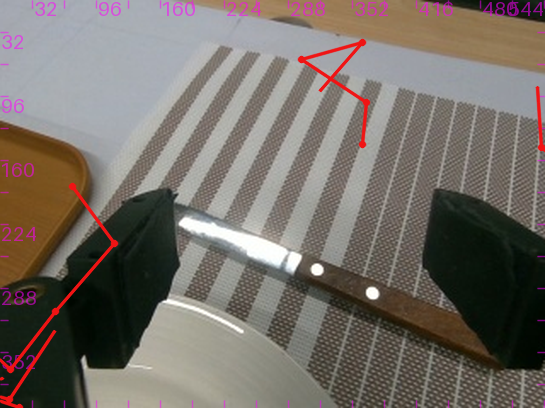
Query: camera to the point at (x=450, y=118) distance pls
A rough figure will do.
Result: 234 mm.
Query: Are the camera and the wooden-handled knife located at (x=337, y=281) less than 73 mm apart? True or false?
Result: False.
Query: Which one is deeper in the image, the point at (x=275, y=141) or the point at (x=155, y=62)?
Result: The point at (x=155, y=62).
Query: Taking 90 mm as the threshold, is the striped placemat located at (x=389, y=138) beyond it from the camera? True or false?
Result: True.
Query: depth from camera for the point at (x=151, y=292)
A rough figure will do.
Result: 82 mm.
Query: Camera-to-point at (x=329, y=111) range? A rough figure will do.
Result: 241 mm.
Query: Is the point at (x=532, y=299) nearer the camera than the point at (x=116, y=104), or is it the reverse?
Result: The point at (x=532, y=299).
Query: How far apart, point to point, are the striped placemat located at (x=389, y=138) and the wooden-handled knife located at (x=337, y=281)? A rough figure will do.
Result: 101 mm.
